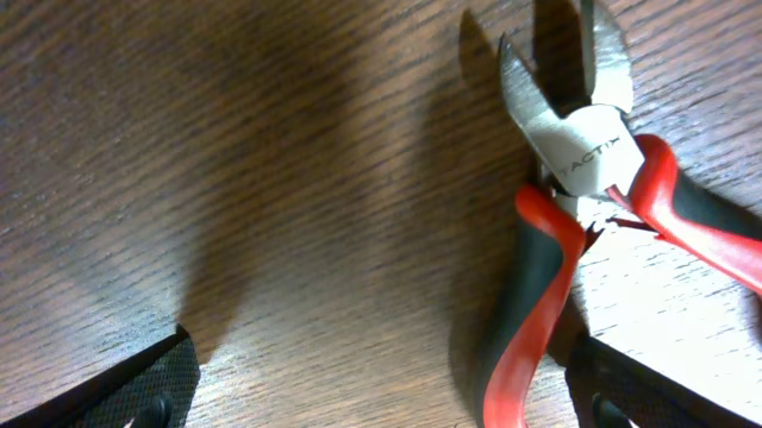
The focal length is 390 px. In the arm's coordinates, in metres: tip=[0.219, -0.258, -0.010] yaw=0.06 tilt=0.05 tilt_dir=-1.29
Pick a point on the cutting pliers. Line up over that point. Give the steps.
Cutting pliers: at (599, 161)
Going straight down, the gripper lands at: (376, 349)
Gap right in the image ≈ 0.035 m
Gap up in the image ≈ 0.054 m
Image right, in the arm's axes = (cos(yaw), sin(yaw)) = (cos(0.06), sin(0.06)) = (0.998, 0.060)
Image up, in the arm's axes = (-sin(yaw), cos(yaw)) = (-0.060, 0.998)
Move = gap right × image right + gap up × image up = 0.035 × (0.998, 0.060) + 0.054 × (-0.060, 0.998) = (0.032, 0.056) m
Goal = tip + move = (0.219, -0.258) + (0.032, 0.056) = (0.251, -0.202) m
Length of the move = √(0.032² + 0.056²) = 0.064 m
Lined up before moving (within 0.02 m)? 0.064 ≥ 0.02, so no
